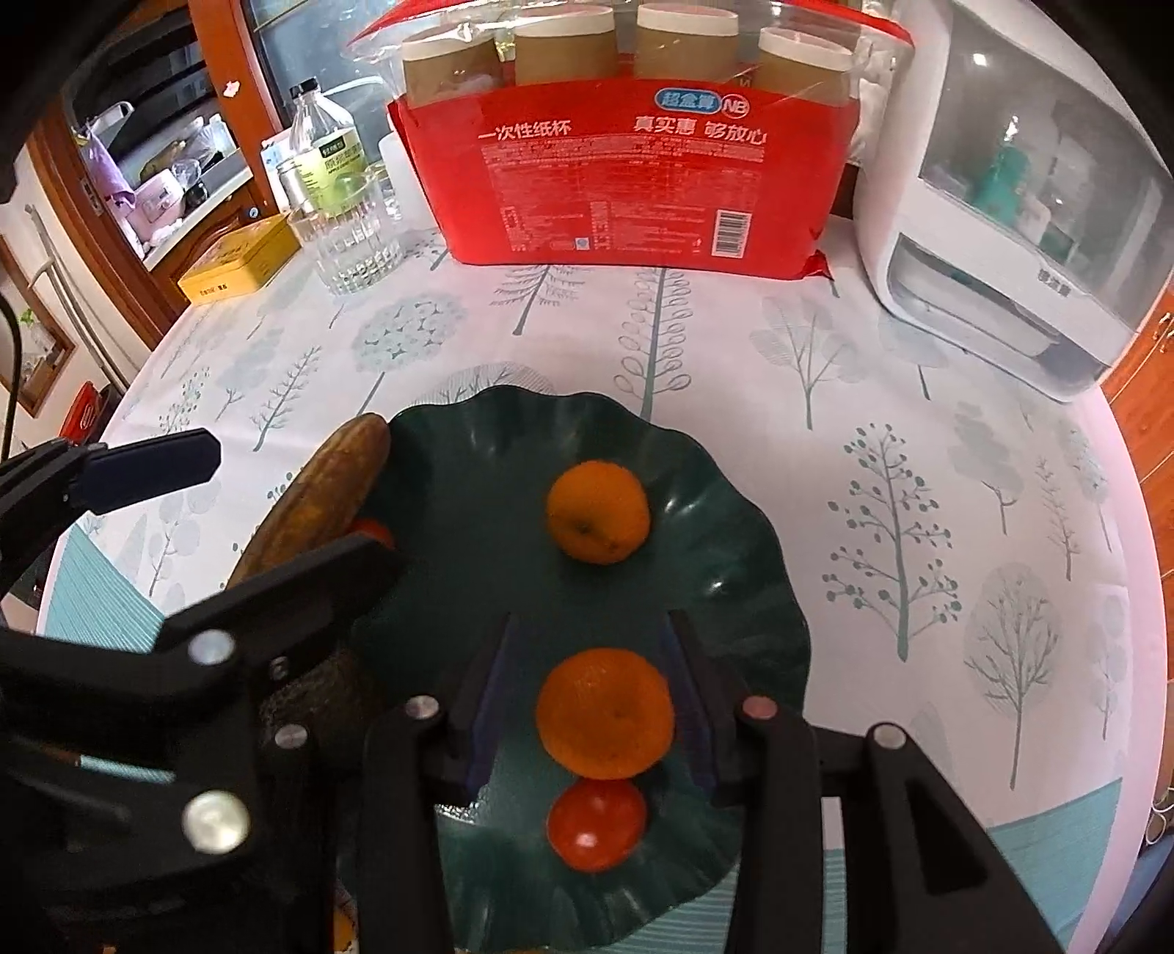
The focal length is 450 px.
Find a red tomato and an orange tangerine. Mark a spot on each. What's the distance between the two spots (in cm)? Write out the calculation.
Red tomato: pixel (599, 821), depth ≈ 12.0 cm
Orange tangerine: pixel (599, 509), depth ≈ 17.0 cm
Offset in the image plane ≈ 10.1 cm
Depth offset = 17.0 - 12.0 = 5.0 cm
Total distance = sqrt(offset in the image plane^2 + depth offset^2) = sqrt(10.1^2 + 5.0^2) = 11.3 cm
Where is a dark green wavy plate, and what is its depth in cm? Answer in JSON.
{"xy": [734, 514], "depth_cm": 17.2}
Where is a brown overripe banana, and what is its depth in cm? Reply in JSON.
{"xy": [322, 492], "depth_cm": 15.4}
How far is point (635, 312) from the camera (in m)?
0.27
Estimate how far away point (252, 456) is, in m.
0.24
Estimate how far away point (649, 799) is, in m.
0.14
